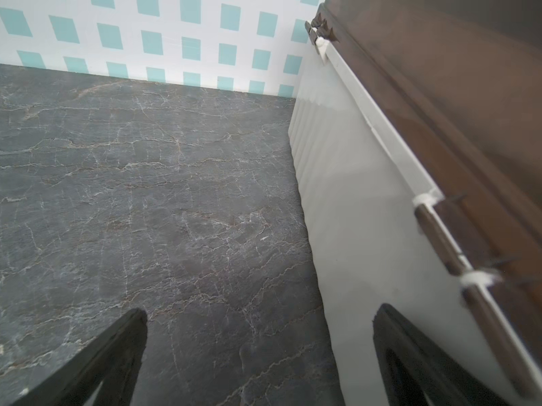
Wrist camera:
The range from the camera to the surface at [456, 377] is 0.067 meters.
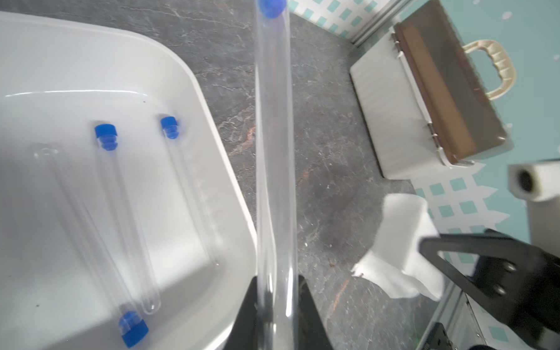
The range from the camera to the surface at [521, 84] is 0.469 meters.
